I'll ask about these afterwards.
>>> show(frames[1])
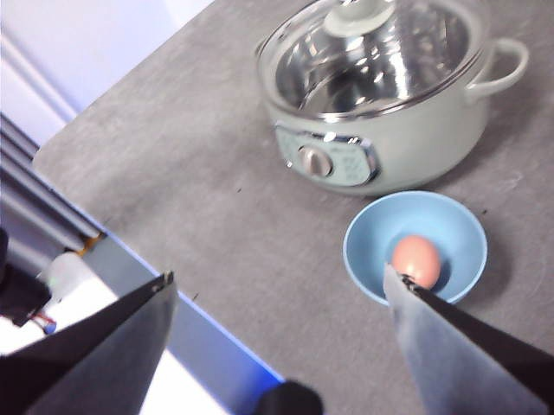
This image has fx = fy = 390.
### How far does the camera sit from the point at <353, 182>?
40.8 centimetres

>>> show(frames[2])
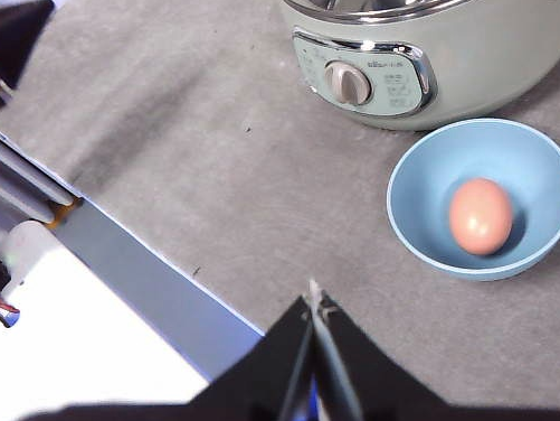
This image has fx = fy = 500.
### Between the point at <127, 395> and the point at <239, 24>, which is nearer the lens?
the point at <127, 395>

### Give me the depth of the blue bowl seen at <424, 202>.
37.8 centimetres

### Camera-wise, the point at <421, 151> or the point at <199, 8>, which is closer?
the point at <421, 151>

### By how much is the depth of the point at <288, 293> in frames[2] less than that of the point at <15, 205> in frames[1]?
99.2 centimetres

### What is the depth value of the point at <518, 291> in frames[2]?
34.0 centimetres

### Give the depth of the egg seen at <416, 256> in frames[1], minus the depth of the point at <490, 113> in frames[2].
-6.3 centimetres

